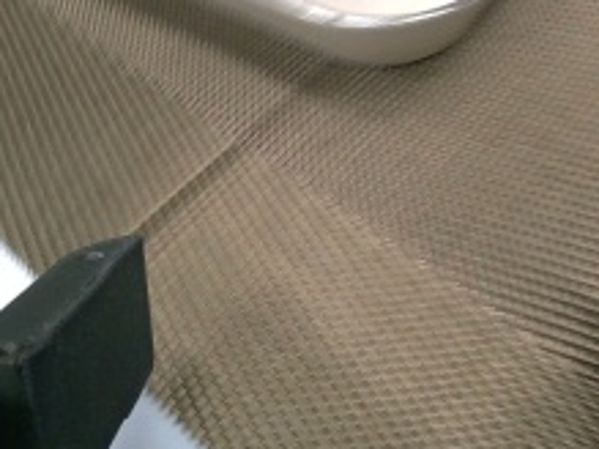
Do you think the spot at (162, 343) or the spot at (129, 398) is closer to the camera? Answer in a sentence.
The spot at (162, 343) and the spot at (129, 398) differ in depth, and the closer of them is the spot at (129, 398).

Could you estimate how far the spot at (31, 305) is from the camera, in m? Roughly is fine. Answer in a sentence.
The spot at (31, 305) sits 0.07 m from the camera.

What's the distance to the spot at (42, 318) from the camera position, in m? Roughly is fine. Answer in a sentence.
From the lens, the spot at (42, 318) is about 0.07 m away.

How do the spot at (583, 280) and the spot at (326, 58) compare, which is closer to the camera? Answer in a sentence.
Weighing the spot at (583, 280) against the spot at (326, 58) for camera distance, the nearer is the spot at (583, 280).

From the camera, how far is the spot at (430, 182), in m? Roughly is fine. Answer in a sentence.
Seen from the camera, the spot at (430, 182) lies at a depth of 0.12 m.

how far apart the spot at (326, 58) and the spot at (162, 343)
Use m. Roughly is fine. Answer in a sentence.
The Euclidean distance from the spot at (326, 58) to the spot at (162, 343) measures 0.08 m.

